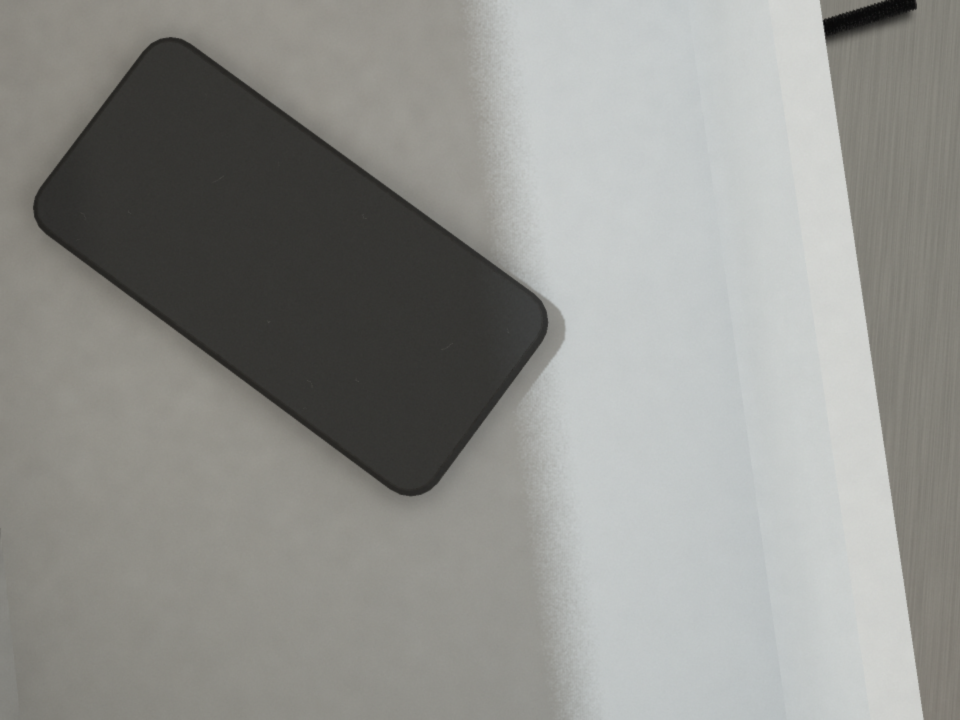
Relative to the camera, pixel x=496, y=286 sits at a depth of 72 cm.
Comparing the phone @ x=291, y=266 with pixel x=841, y=344, the nearer to the camera is pixel x=841, y=344.
Of pixel x=585, y=262 and pixel x=823, y=264, the one sitting further away is pixel x=585, y=262.
As the crow flies, the phone @ x=291, y=266 to pixel x=496, y=286 is 6 cm.
Along the camera's viewing axis, pixel x=113, y=349 is 73 cm out.
